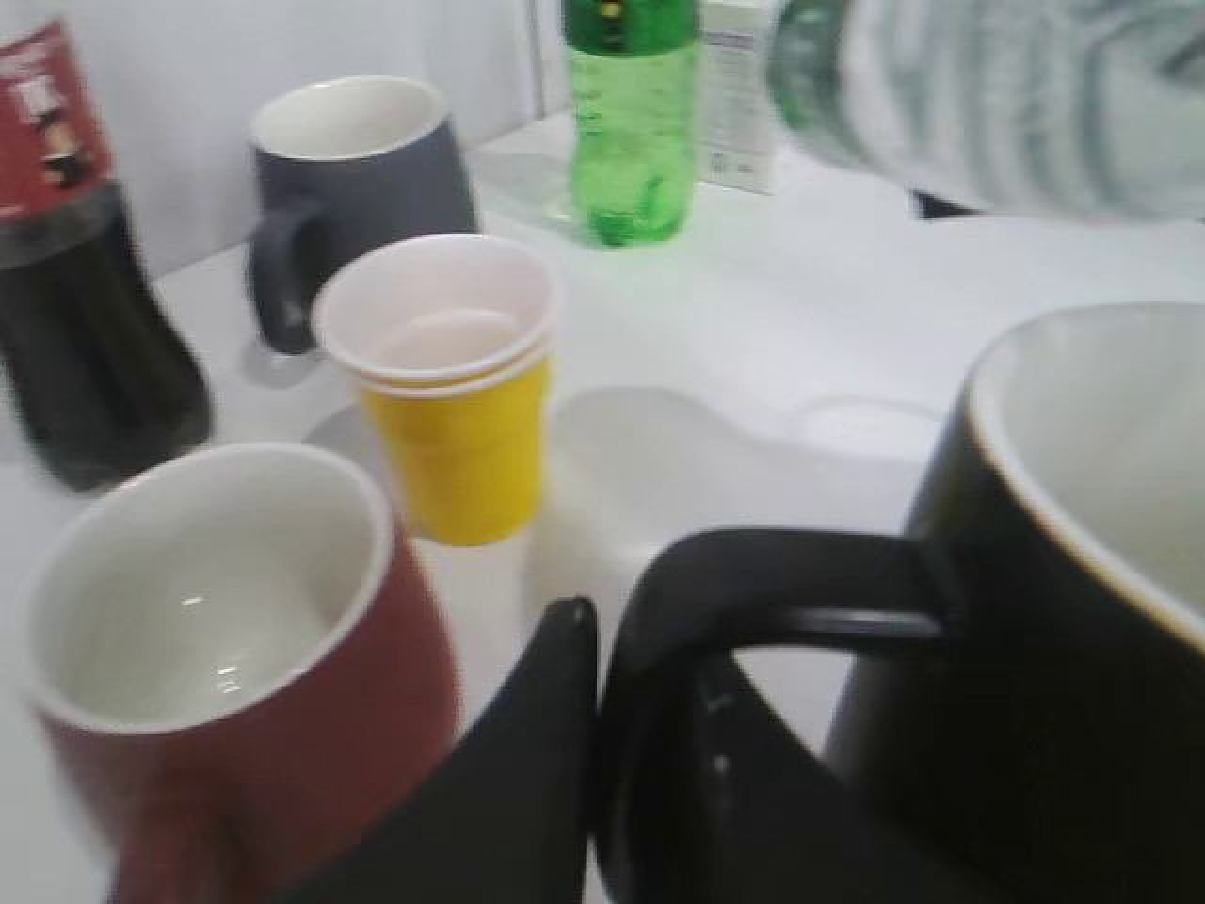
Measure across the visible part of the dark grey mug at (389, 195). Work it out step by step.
True size ≈ 9.9 cm
Opposite edges: (251, 235), (468, 173)
Size in the image = √((468 - 251)² + (235 - 173)²) = 226 px
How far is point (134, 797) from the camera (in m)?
0.183
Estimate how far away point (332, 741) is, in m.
0.194
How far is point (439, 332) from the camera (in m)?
0.306
